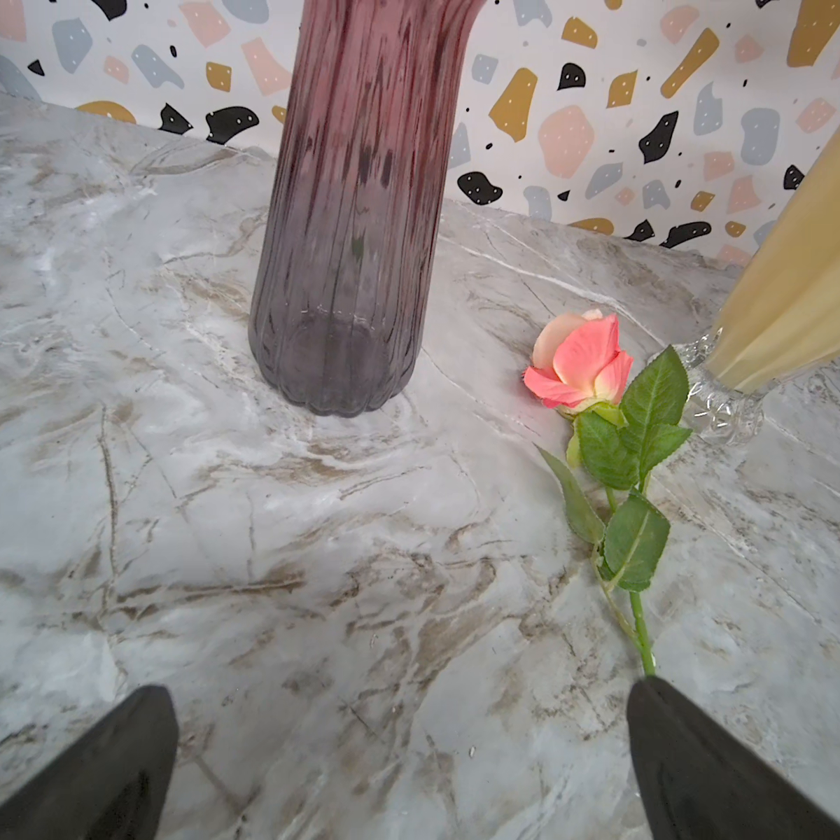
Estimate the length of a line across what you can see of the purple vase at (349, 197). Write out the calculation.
True span ~ 7.5 cm
Edge pixels: (275, 184), (438, 214)
Span in pixels = sqrt((438 - 275)**2 + (214 - 184)**2) = 166 px
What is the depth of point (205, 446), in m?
0.250
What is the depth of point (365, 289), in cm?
22.5
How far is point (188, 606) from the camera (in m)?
0.205
